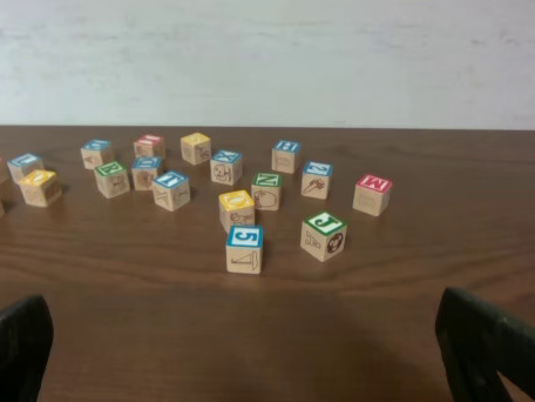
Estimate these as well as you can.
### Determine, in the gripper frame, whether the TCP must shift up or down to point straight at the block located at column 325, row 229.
Move the gripper down.

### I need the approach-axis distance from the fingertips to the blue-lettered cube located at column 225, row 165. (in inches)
13.9 in in the pointing direction.

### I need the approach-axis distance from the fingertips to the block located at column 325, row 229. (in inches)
8.8 in in the pointing direction.

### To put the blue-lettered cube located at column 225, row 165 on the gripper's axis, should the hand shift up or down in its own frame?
It's down.

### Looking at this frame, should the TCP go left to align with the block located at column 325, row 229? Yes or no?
no

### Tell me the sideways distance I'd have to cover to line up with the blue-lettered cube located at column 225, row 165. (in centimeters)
I'd say 1.6 cm left.

